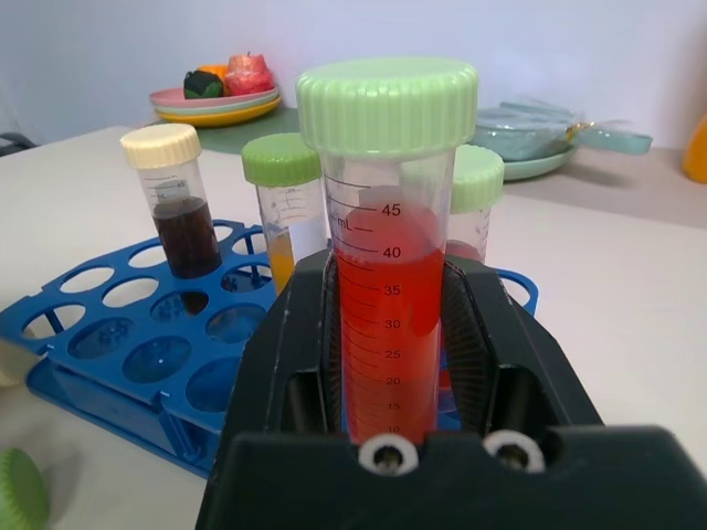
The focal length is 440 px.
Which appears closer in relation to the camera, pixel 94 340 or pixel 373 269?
pixel 373 269

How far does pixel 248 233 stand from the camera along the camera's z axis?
266 millimetres

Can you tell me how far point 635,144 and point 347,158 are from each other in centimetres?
37.6

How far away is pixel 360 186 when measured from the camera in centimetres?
7.9

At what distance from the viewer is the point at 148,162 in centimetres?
19.2

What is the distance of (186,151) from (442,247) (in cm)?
14.7

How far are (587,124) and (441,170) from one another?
1.233ft

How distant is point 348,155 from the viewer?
73 millimetres

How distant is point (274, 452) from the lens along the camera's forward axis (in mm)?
56

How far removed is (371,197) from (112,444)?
7.29 inches

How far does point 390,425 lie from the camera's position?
0.110 meters

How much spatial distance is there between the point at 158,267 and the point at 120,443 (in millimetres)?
90

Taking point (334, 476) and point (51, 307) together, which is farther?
point (51, 307)

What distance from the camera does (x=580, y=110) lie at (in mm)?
494

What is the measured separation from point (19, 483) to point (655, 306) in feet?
1.040

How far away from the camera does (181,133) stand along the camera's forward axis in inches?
7.72

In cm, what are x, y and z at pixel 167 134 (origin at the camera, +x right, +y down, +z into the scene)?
(-8.3, -5.9, 19.8)

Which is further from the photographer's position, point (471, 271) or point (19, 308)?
point (19, 308)

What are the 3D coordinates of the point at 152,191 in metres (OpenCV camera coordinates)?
(-0.092, -0.033, 0.203)

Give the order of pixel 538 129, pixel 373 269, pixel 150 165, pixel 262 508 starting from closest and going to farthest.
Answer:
pixel 262 508 → pixel 373 269 → pixel 150 165 → pixel 538 129

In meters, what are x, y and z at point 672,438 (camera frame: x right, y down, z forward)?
(0.043, 0.023, 0.057)

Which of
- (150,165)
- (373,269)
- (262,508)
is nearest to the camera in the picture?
(262,508)

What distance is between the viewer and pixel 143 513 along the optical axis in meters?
0.166
